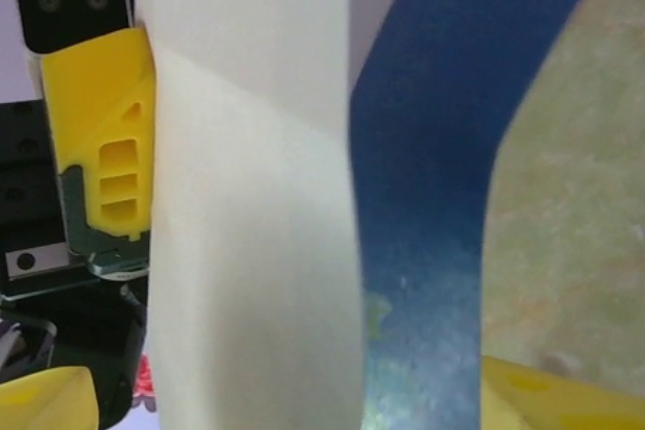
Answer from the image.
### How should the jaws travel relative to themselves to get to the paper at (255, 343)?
Left by 3 millimetres, up by 11 millimetres, back by 2 millimetres

